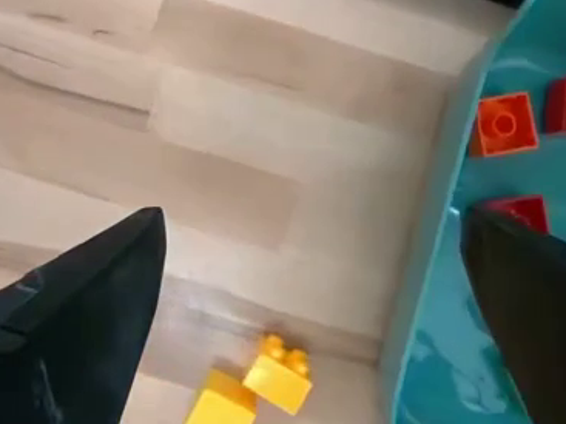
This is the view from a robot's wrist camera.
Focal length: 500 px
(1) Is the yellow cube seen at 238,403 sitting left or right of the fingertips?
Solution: left
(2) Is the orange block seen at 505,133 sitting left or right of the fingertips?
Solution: right
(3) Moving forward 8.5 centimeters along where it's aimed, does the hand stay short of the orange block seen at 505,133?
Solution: yes
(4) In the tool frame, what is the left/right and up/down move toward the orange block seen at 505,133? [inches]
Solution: right: 4.6 inches, down: 1.4 inches
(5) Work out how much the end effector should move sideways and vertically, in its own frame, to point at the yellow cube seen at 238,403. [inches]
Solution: left: 1.3 inches, down: 6.3 inches
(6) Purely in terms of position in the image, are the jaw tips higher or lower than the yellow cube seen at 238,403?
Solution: higher
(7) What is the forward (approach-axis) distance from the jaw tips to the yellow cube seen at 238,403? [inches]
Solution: about 4.0 inches
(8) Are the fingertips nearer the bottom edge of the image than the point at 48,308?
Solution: no
